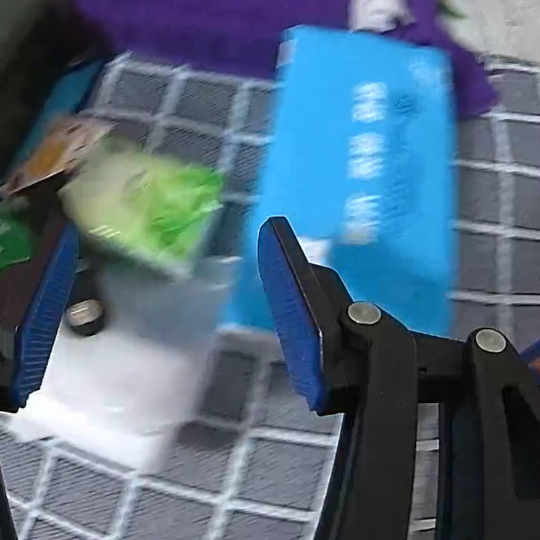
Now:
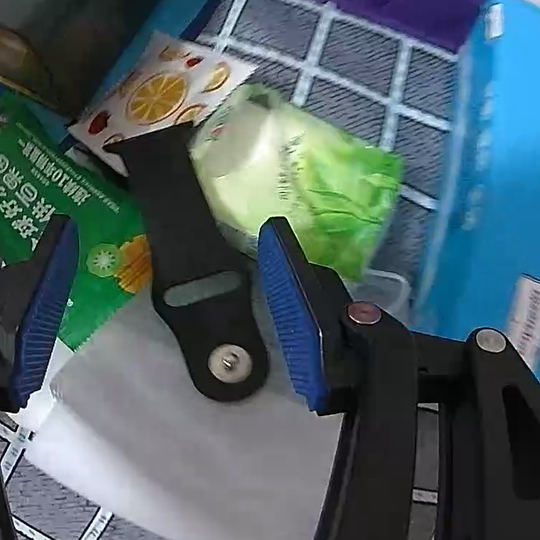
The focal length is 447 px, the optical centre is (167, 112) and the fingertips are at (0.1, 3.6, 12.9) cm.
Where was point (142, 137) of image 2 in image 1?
[35, 186]
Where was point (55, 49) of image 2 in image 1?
out of view
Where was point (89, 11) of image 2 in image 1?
[0, 105]
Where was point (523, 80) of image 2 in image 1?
[309, 94]
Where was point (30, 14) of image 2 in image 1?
out of view
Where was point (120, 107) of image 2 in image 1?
[28, 169]
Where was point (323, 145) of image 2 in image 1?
[162, 172]
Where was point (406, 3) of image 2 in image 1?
[238, 54]
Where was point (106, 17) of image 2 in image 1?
[13, 107]
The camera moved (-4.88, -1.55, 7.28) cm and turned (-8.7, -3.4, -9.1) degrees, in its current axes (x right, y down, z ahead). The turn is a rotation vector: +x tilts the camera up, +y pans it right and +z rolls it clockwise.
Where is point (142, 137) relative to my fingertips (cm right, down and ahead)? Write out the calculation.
Same point in image 1: (35, 186)
Lens distortion: too large to triangulate
Depth ≈ 15.4 cm
Right of the camera = (x - centre x) × depth / focal length = (142 - 167) × 15.4 / 447 = -0.9 cm
Down from the camera = (y - centre y) × depth / focal length = (137 - 112) × 15.4 / 447 = 0.9 cm
From the fingertips = (right, down, depth) - fingertips = (-0.9, 0.9, 15.4) - (0.1, 3.6, 12.9) = (-1.0, -2.7, 2.5) cm
Is that point where the fingertips would close? no
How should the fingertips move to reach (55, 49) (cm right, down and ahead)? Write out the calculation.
Same point in image 1: out of view, so can't triangulate
Depth ≈ 16.2 cm
Right of the camera ≈ -4.2 cm
Down from the camera ≈ -2.4 cm
From the fingertips = (right, down, depth) - fingertips = (-4.2, -2.4, 16.2) - (0.1, 3.6, 12.9) = (-4.3, -6.0, 3.3) cm
Is that point where the fingertips would close? no
